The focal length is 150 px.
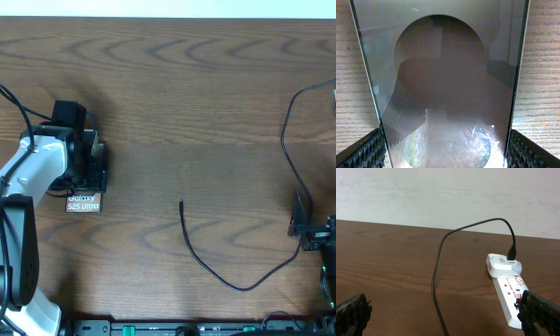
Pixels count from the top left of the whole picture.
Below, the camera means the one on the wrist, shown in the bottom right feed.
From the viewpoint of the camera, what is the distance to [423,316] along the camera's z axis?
0.27m

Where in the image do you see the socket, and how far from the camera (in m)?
(510, 294), 0.297 m

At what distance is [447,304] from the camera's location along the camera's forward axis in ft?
0.95

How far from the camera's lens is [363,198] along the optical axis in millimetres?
557

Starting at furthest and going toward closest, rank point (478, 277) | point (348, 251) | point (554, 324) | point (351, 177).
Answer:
point (351, 177), point (348, 251), point (478, 277), point (554, 324)

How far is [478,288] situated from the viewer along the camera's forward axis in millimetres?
337

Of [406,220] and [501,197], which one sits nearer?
[501,197]

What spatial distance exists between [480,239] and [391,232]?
1.073 ft

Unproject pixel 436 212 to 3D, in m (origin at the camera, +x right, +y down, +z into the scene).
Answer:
(-0.045, -0.154, 0.581)

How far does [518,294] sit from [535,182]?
0.42 m

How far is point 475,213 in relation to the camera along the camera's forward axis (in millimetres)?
583

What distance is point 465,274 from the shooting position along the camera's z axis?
37.5cm

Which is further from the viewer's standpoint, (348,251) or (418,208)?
(418,208)

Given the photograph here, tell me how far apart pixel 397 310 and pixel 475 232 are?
0.43 meters

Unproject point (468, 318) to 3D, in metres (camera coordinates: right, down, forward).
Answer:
(0.037, 0.118, 0.270)

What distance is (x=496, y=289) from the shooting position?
0.33 m

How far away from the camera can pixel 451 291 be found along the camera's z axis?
32.3cm

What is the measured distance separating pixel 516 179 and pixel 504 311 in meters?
0.45
